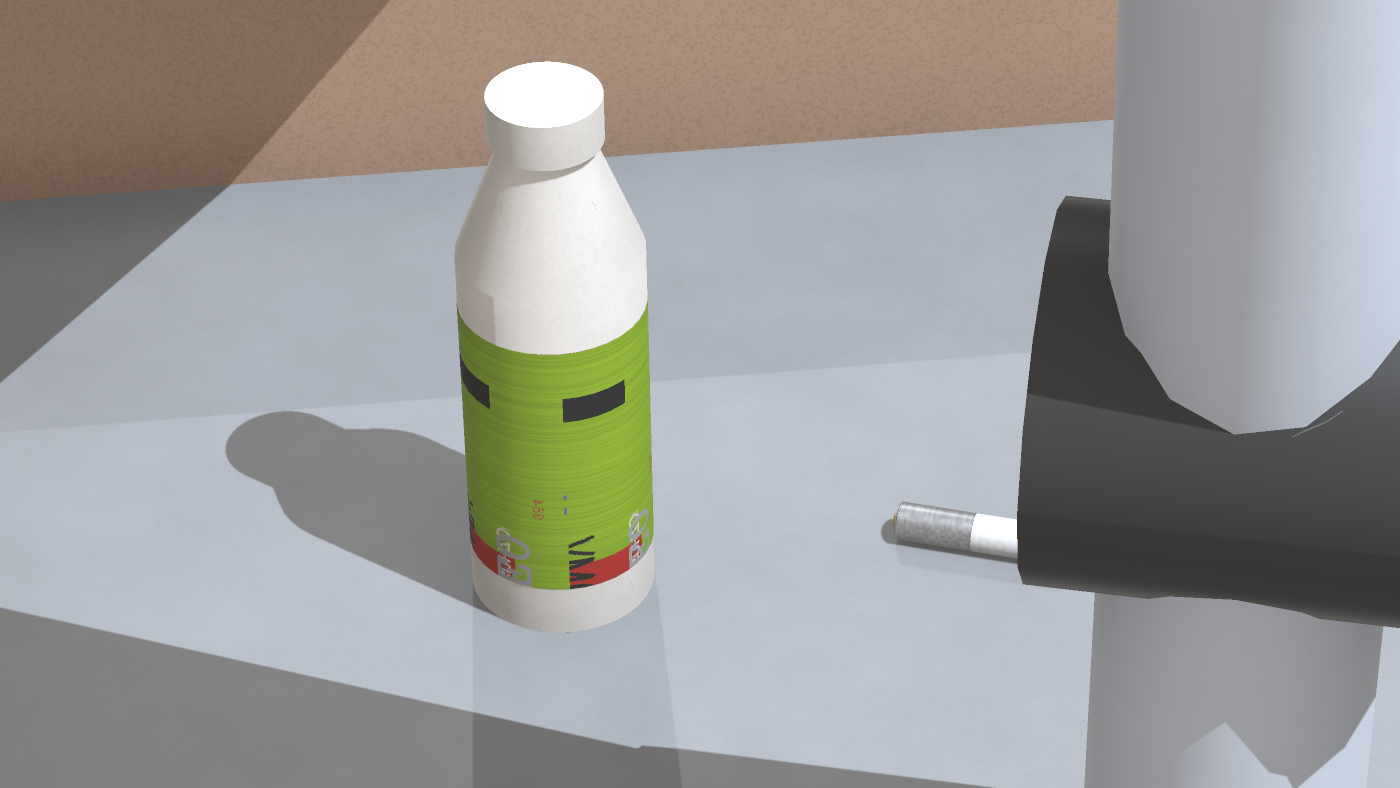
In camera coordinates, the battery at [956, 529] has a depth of one hundred twenty centimetres.
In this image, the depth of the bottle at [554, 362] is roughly one hundred twelve centimetres.
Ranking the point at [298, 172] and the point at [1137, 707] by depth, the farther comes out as the point at [298, 172].
